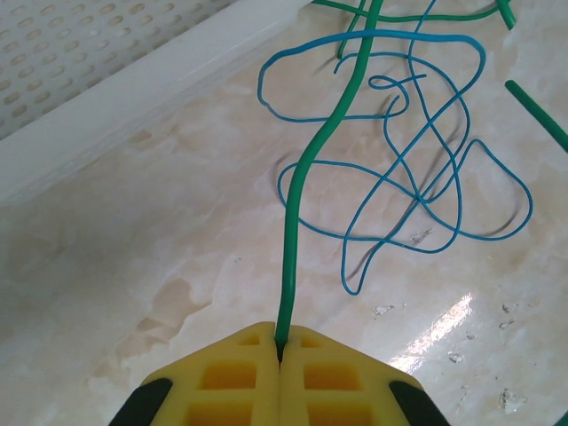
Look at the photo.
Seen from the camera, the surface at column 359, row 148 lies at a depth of 224 mm.
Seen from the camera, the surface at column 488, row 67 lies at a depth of 234 mm.
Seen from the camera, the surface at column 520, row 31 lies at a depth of 237 mm.
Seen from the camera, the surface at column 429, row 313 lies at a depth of 215 mm.
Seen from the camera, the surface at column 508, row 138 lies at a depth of 229 mm.
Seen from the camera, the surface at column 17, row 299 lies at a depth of 206 mm.
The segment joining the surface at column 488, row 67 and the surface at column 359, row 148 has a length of 107 mm.
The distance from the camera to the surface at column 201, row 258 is 213 mm.
